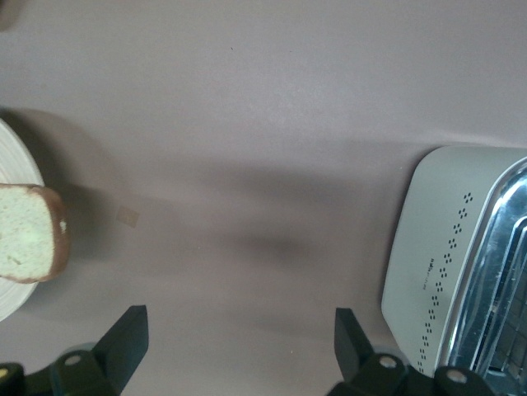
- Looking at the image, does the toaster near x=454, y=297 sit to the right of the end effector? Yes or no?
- Yes.
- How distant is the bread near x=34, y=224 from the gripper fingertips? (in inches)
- 14.3 inches.
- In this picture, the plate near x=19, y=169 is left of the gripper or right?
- Left.
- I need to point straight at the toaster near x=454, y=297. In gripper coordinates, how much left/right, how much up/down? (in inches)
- Right by 6.3 inches; down by 1.1 inches.
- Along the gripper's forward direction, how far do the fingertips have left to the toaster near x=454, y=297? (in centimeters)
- 8.1 centimeters.
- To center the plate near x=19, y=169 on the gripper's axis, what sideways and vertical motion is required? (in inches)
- Left by 12.6 inches; up by 2.7 inches.
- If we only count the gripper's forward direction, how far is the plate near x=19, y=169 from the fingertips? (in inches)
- 10.8 inches.
